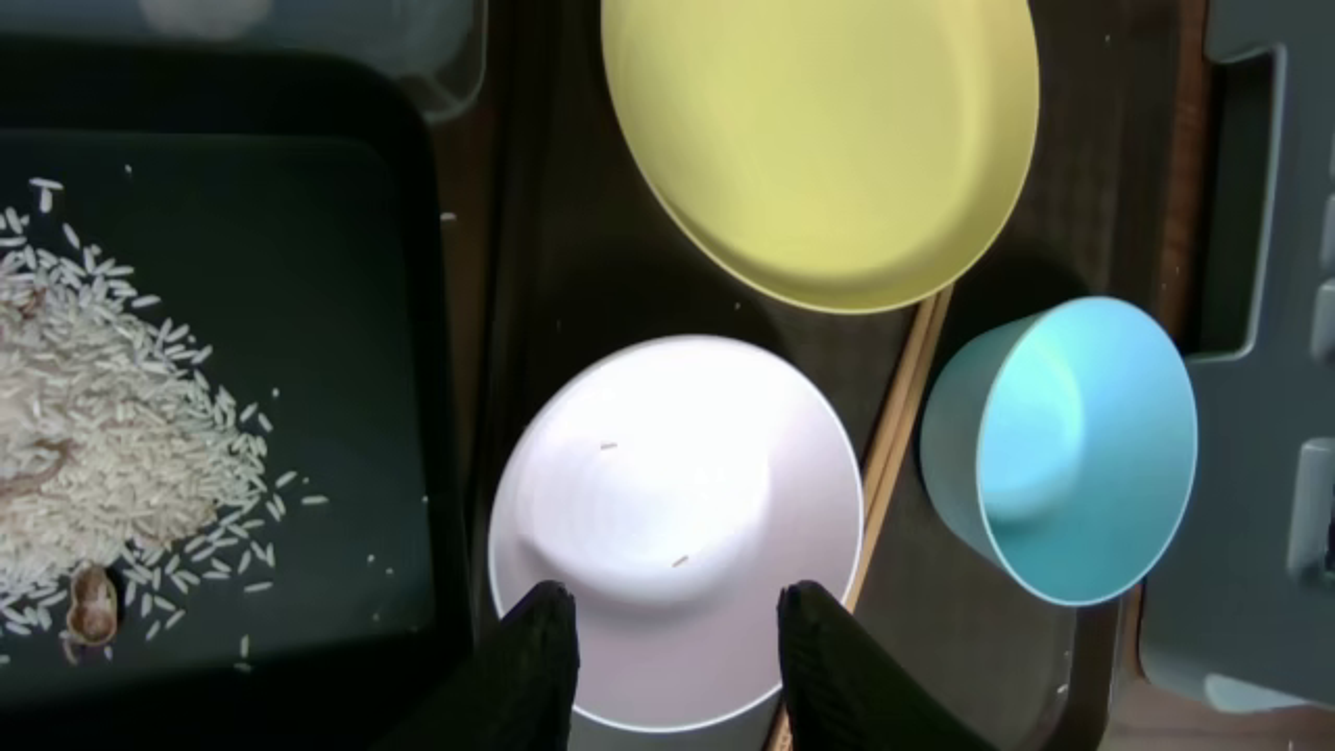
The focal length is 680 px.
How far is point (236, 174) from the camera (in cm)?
19.7
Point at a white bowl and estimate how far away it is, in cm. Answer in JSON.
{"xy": [678, 497], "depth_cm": 24.8}
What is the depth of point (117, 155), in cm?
18.7
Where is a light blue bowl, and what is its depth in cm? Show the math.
Position in the image: (1058, 418)
Edges: (938, 506), (1194, 411)
Apparent size = √((1194 - 938)² + (506 - 411)²) = 273 px
Real size ≈ 11.3 cm
Depth = focal length × real size / apparent size = 680 × 11.3 / 273 = 28.1 cm
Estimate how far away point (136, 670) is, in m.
0.193
